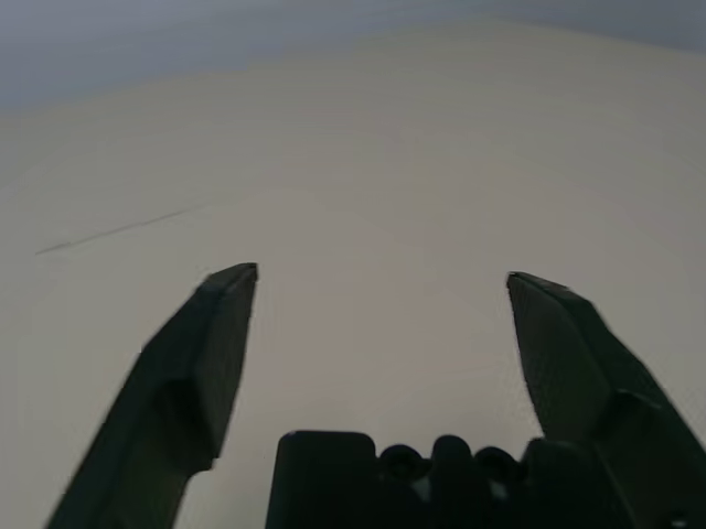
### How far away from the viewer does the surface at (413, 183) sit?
42.4 cm

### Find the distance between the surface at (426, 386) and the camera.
24.2 cm

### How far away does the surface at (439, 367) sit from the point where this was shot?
25.1 cm

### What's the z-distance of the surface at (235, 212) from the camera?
42.0 cm

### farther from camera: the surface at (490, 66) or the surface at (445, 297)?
the surface at (490, 66)

